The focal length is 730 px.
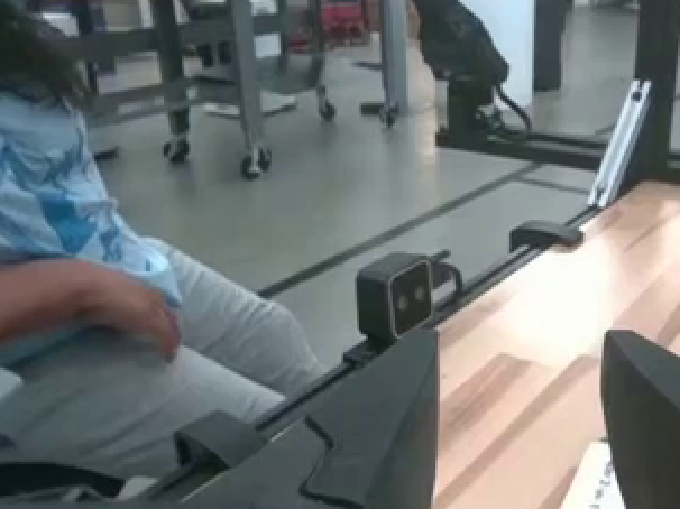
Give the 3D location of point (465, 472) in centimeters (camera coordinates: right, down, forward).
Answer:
(6.3, 10.9, 36.2)

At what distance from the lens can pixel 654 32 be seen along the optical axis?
2.309ft

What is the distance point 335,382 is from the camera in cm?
44.3

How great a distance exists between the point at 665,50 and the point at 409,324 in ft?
1.468

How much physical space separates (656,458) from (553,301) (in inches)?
17.95

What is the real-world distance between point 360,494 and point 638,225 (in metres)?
0.645

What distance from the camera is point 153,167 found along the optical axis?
3.655 meters

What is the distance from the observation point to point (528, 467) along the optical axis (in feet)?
1.181

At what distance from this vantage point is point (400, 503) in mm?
74

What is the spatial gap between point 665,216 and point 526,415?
353 millimetres

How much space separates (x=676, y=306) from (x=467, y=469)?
23.3 cm

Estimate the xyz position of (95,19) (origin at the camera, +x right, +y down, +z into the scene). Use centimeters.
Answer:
(-116.0, -113.8, 369.2)

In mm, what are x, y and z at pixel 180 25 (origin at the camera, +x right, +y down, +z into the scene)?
(-748, -1099, 3618)

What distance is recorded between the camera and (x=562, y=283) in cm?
54.3

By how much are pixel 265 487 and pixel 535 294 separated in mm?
491

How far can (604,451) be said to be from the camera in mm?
306

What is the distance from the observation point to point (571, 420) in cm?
39.0

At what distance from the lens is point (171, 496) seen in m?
0.368
